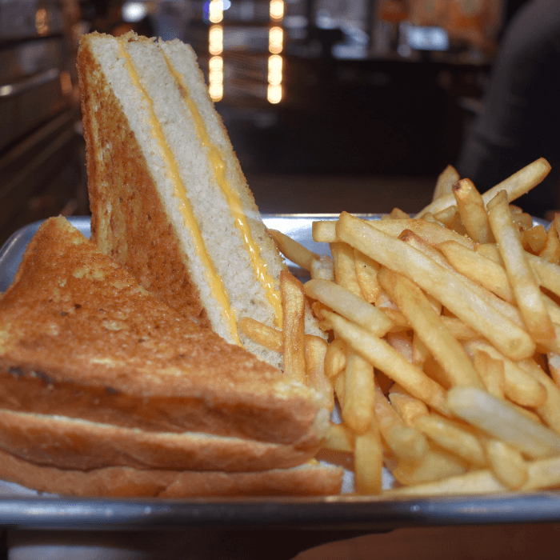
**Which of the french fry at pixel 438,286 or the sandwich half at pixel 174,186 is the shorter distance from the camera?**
french fry

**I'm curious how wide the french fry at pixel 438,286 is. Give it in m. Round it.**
0.01

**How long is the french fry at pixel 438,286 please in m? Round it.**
0.08

